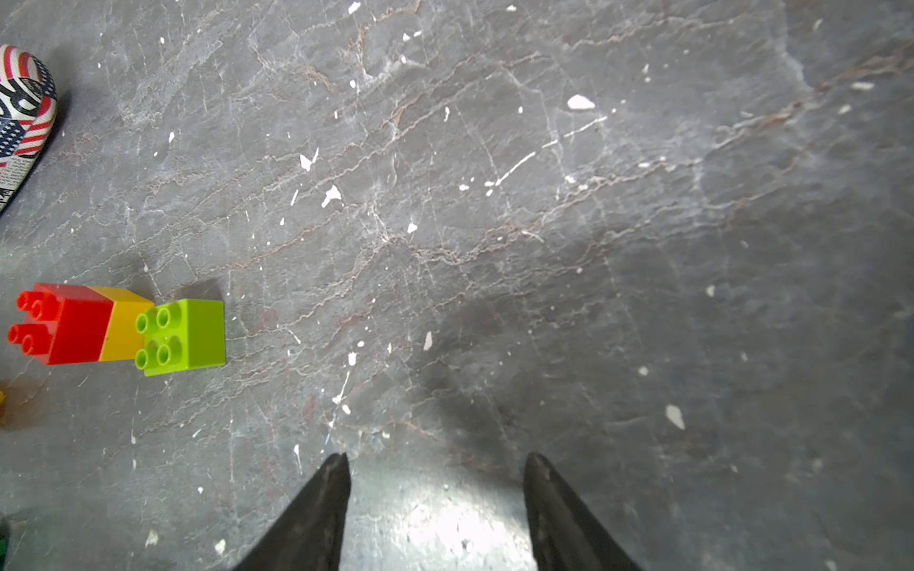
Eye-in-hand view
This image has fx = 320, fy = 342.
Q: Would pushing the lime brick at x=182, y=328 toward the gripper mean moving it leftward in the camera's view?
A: No
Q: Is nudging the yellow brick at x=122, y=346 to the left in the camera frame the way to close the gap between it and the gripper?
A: No
